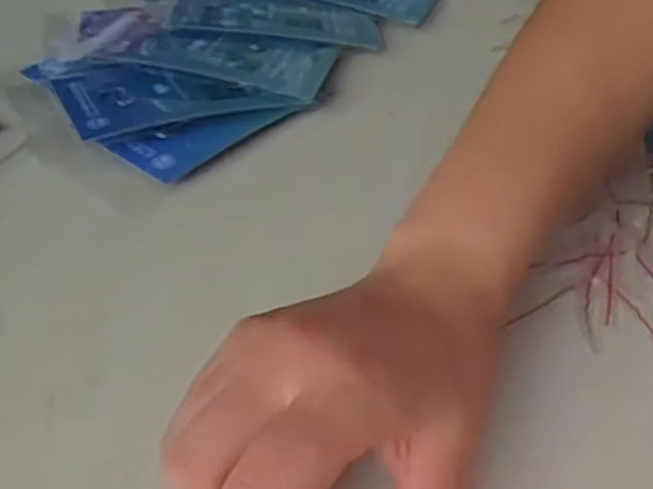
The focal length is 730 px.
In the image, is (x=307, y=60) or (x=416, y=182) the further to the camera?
(x=307, y=60)

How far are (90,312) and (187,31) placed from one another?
0.741ft

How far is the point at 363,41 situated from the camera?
486 mm

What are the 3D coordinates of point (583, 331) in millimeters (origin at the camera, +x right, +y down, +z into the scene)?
(109, 37, 309)

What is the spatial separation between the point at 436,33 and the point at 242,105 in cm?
17.2

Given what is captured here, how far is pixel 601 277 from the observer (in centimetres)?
33.1

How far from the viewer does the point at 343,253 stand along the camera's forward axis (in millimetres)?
352

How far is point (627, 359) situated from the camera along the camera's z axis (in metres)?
0.30

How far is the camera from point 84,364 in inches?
11.58

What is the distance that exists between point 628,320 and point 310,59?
0.25 metres

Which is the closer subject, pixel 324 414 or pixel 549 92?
pixel 324 414

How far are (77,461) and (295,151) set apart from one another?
20.8 centimetres

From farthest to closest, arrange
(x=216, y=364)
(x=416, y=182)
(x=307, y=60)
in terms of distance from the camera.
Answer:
(x=307, y=60) → (x=416, y=182) → (x=216, y=364)

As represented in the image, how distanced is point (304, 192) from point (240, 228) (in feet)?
0.15

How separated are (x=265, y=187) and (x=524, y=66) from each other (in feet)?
0.48

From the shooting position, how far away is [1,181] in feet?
1.23

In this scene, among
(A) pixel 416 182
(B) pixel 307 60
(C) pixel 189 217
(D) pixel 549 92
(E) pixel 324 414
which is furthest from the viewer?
(B) pixel 307 60

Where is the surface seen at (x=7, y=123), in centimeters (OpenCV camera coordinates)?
(-18.3, -7.0, 41.8)

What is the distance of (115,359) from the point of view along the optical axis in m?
0.30

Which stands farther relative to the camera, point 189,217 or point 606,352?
point 189,217

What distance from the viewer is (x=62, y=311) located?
1.035ft

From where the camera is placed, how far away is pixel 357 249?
0.35 m

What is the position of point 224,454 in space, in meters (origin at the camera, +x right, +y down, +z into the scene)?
(-0.027, 0.055, 0.191)
